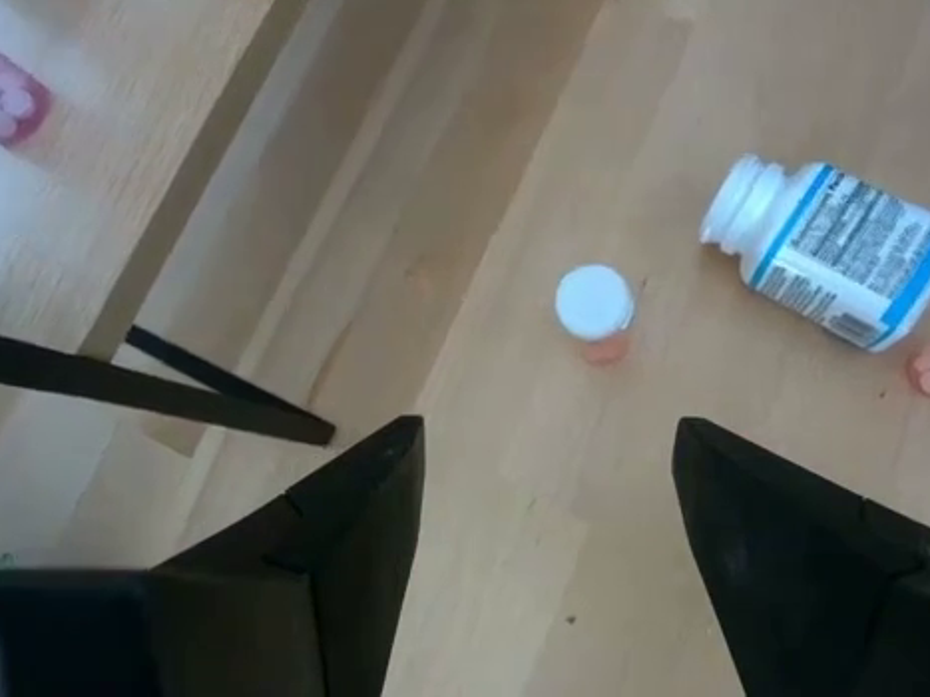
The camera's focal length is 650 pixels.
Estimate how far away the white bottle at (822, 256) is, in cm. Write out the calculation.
Real size ≈ 5.2 cm
Edge pixels: (797, 308), (861, 180)
Apparent size = √((861 − 797)² + (308 − 180)²) = 143 px
Depth = focal length × real size ÷ apparent size = 650 × 5.2 ÷ 143 = 23.6 cm
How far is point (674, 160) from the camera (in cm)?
29.4
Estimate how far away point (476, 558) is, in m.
0.271
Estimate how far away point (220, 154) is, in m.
0.181
